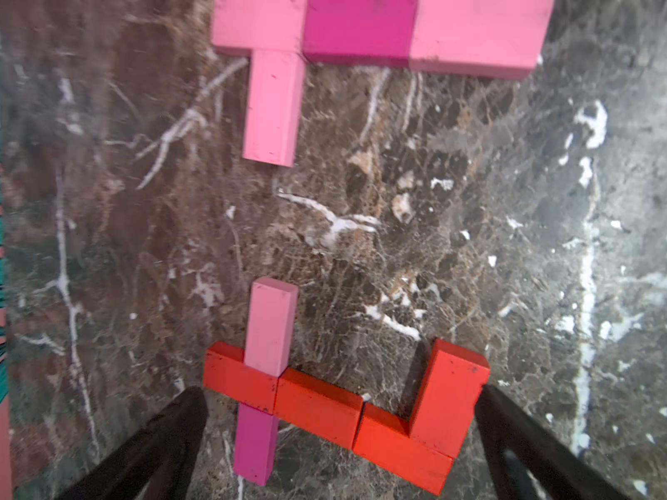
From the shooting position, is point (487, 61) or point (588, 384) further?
point (588, 384)

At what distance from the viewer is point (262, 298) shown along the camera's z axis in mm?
194

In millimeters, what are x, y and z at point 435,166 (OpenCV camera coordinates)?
(60, -46, 162)

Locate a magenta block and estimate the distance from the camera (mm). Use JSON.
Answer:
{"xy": [254, 446], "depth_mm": 219}

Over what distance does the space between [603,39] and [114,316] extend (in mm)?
386

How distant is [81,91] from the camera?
0.229 m

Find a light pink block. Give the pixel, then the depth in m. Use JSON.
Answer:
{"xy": [271, 329], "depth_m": 0.197}

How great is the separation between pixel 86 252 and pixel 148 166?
4.14 inches

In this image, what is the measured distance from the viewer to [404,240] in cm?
17.4

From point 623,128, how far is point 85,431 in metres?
0.492

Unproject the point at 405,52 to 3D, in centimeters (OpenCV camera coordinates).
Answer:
(3.8, -9.7, 14.3)

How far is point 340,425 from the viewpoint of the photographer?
0.193 meters

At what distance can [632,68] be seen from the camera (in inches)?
5.09

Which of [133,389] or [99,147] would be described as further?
[133,389]

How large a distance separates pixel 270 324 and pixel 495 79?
7.61 inches

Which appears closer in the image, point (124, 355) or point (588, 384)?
point (588, 384)

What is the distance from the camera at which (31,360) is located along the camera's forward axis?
0.307 metres

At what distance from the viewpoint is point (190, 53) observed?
0.640 ft

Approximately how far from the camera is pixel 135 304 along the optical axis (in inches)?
9.83
